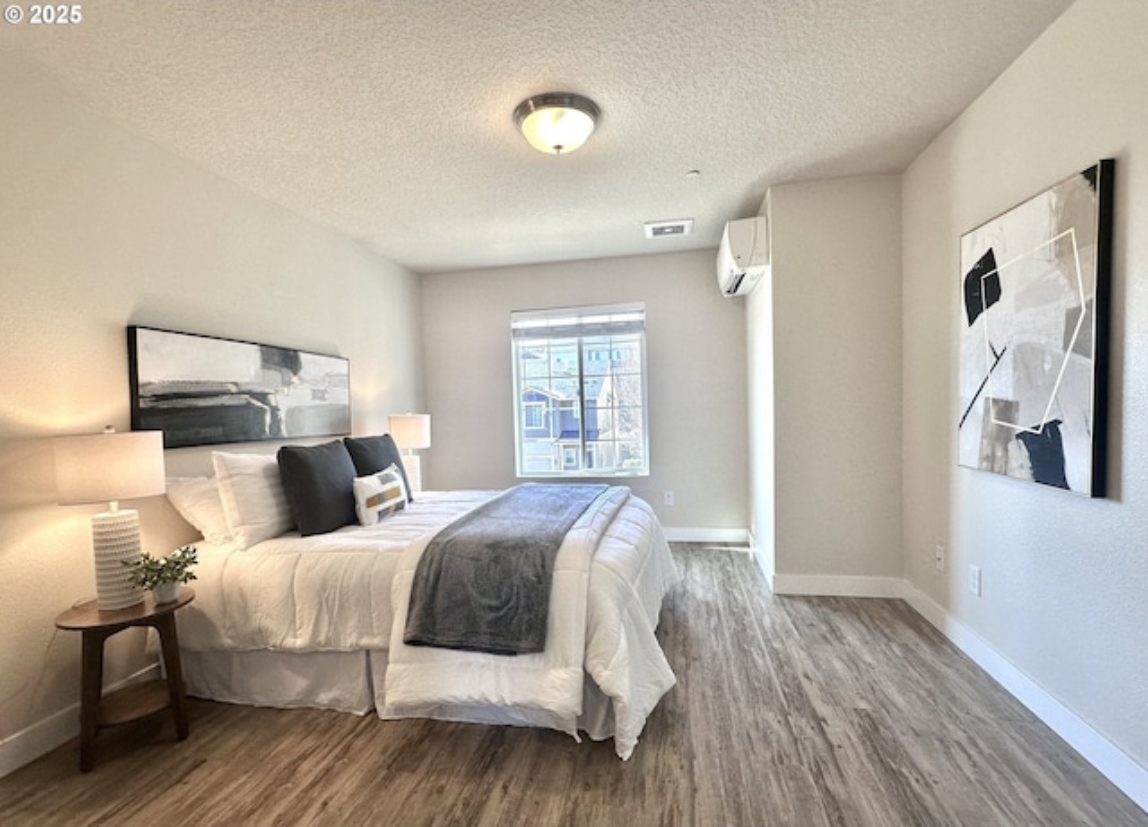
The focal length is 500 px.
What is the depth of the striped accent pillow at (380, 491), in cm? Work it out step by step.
Edge pixels: (355, 504), (406, 486)
Actual span ≈ 28.8 cm
Span in the image = √((406 − 355)² + (504 − 486)²) = 54 px
Depth = focal length × actual span ÷ span in the image = 500 × 28.8 ÷ 54 = 266.7 cm
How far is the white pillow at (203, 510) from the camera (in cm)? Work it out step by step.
Edge pixels: (191, 476), (209, 543)
Actual span ≈ 31.7 cm
Span in the image = √((209 − 191)² + (543 − 476)²) = 69 px
Depth = focal length × actual span ÷ span in the image = 500 × 31.7 ÷ 69 = 229.7 cm
